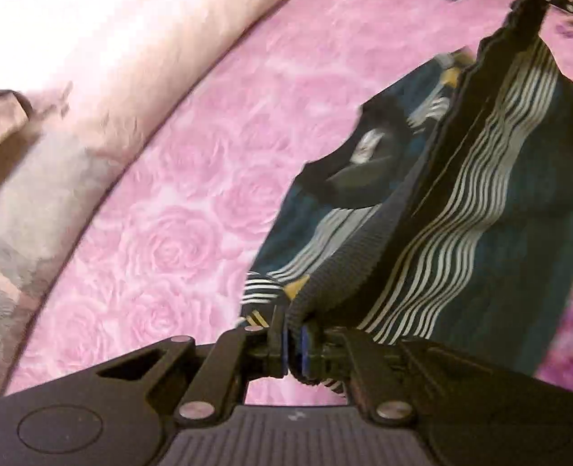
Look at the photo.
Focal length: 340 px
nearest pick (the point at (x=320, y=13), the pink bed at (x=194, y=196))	The pink bed at (x=194, y=196).
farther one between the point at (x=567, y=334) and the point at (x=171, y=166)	The point at (x=171, y=166).
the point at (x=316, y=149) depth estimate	40.6 cm.
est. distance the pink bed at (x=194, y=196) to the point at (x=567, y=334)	46.4 cm.
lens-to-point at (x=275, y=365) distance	10.3 cm.
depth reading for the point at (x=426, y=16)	48.2 cm.
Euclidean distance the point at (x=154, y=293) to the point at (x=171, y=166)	19.1 cm.
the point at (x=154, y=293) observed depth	38.3 cm.
